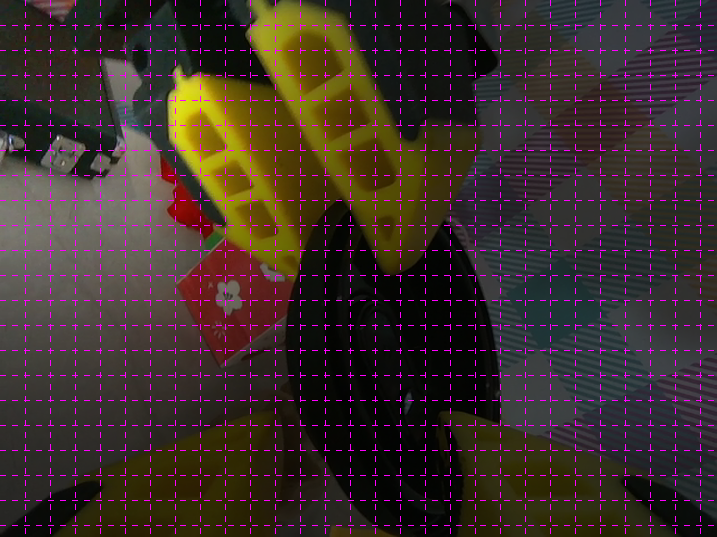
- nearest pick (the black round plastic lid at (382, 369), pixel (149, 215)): the black round plastic lid at (382, 369)
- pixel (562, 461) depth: 69 mm
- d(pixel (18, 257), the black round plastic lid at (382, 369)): 400 mm
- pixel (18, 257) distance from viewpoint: 378 mm
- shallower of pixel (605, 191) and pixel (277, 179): pixel (277, 179)
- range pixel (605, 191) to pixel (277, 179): 571 mm
